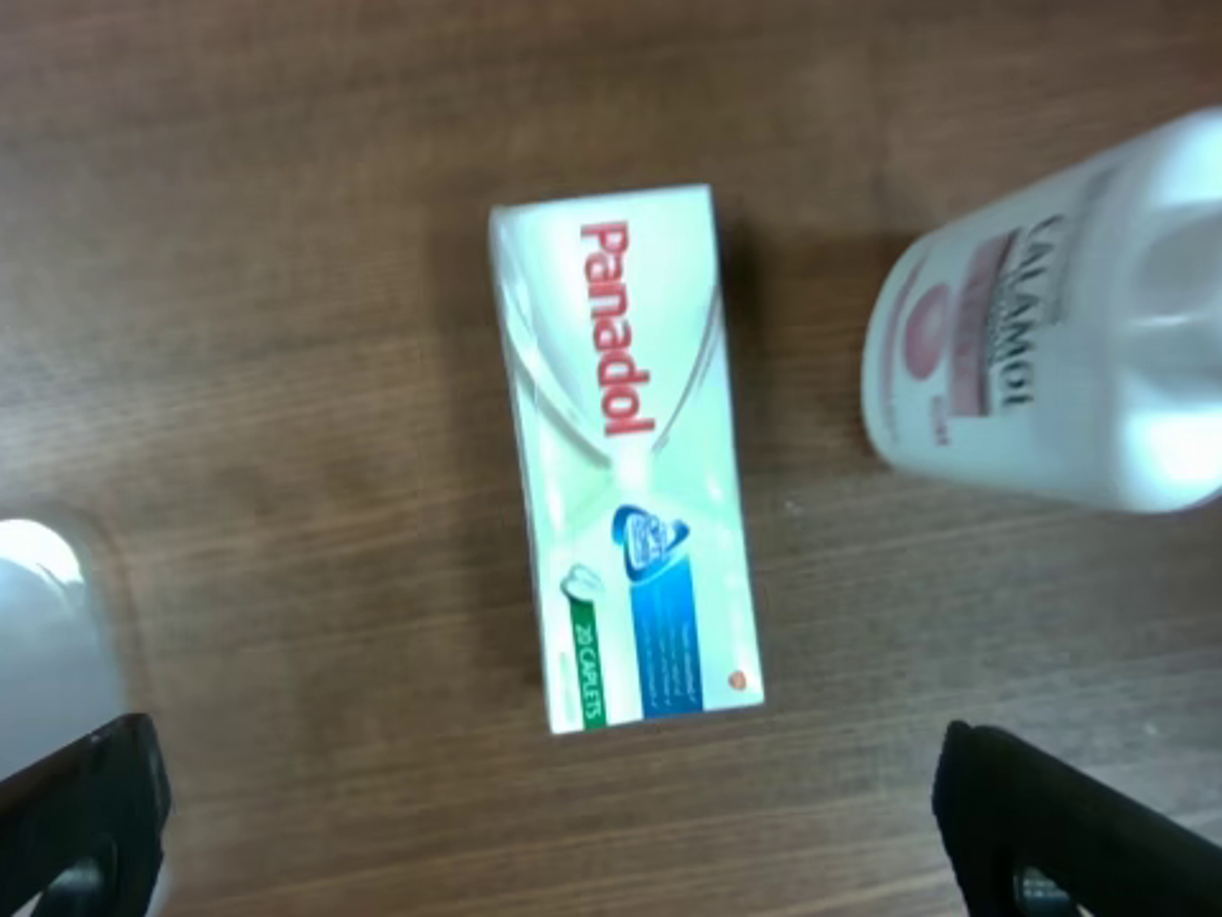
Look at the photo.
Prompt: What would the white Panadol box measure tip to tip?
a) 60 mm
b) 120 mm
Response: b

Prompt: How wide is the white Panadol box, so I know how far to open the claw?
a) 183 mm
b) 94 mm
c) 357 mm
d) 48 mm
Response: d

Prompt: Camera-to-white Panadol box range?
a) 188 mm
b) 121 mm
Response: a

